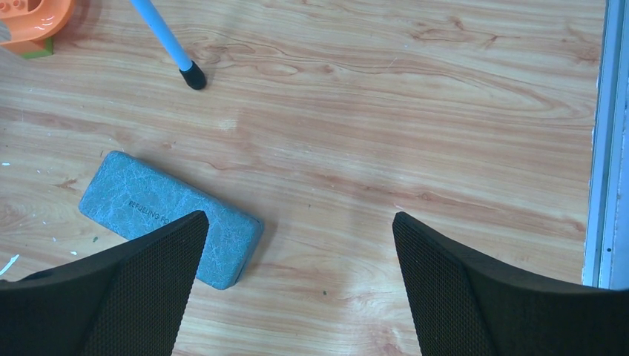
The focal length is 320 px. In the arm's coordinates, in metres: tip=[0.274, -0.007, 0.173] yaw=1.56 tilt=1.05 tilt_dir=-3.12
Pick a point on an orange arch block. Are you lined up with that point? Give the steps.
Orange arch block: at (33, 18)
Spot straight below the gripper: (314, 226)
Error right in the image ≈ -0.289 m
Error up in the image ≈ 0.210 m
Image right, in the arm's axes = (cos(yaw), sin(yaw)) = (cos(1.56), sin(1.56)) = (0.011, 1.000)
Image up, in the arm's axes = (-sin(yaw), cos(yaw)) = (-1.000, 0.011)
Move = error right × image right + error up × image up = -0.289 × (0.011, 1.000) + 0.210 × (-1.000, 0.011) = (-0.213, -0.287) m
New position = tip + move = (0.274, -0.007) + (-0.213, -0.287) = (0.061, -0.294) m
Distance to move = √((-0.213)² + (-0.287)²) = 0.357 m
Lined up (within 0.02 m)? 0.357 ≥ 0.02, so no
